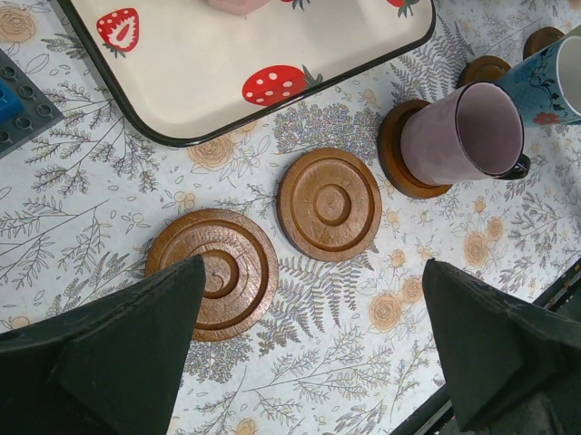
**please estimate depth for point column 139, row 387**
Roughly 96 millimetres from the viewpoint.

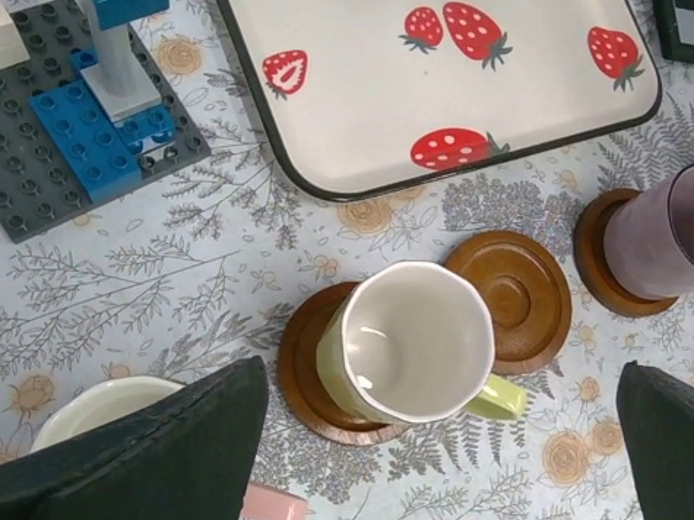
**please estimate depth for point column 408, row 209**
Roughly 467 millimetres from the viewpoint.

